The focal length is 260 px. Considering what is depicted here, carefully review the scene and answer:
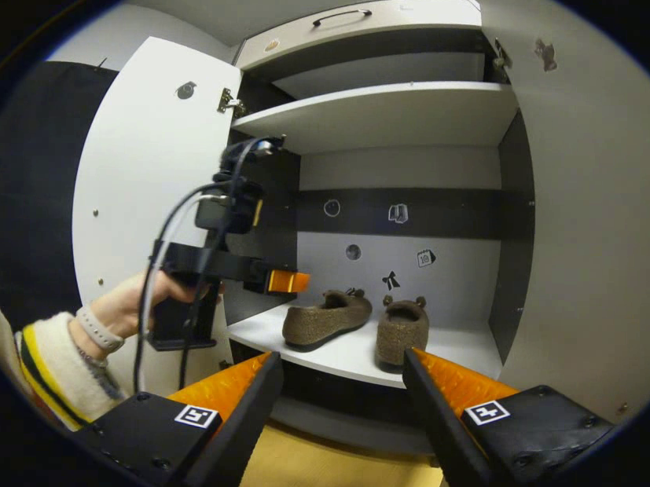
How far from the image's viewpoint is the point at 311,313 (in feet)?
1.244

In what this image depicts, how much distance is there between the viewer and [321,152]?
62.8 cm

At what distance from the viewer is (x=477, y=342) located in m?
0.361

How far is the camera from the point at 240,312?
47.7cm

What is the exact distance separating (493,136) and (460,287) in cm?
37.2

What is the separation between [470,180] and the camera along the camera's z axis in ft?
1.519

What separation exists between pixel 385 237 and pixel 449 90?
14.94 inches

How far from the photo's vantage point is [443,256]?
49.7cm

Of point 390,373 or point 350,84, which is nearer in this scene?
point 390,373

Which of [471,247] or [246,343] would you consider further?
[471,247]

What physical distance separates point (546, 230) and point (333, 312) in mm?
343

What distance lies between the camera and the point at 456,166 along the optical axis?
476mm

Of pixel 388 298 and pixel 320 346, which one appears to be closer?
pixel 320 346

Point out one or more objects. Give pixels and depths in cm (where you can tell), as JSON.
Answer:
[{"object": "shelf", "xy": [346, 355], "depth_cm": 36.2}, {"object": "striped sleeve", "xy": [55, 355]}, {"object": "handle", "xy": [346, 16]}, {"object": "yellowish floor", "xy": [322, 481]}]

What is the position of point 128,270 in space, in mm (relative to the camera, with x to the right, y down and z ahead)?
(-270, 41, 262)

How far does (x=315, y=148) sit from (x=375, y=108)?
267 millimetres

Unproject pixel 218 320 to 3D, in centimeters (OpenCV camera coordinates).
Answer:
(-19.7, 15.8, 41.2)

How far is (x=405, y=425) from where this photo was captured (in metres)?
0.347
